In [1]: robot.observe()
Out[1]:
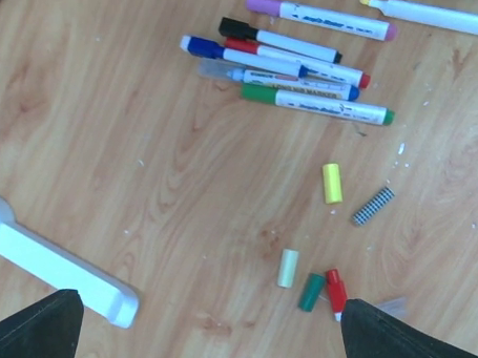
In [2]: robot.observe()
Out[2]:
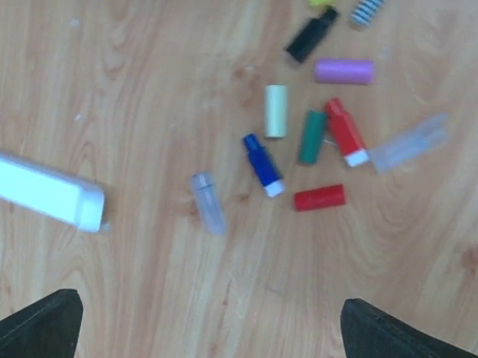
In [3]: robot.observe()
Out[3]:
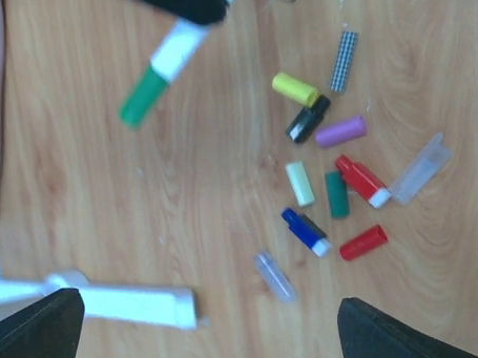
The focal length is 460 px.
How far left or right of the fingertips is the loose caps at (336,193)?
0.081 metres to the right
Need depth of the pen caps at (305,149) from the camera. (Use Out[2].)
0.271 metres
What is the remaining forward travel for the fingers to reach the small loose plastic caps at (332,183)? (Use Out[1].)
0.187 metres
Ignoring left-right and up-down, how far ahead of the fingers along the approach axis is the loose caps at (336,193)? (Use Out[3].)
0.138 metres
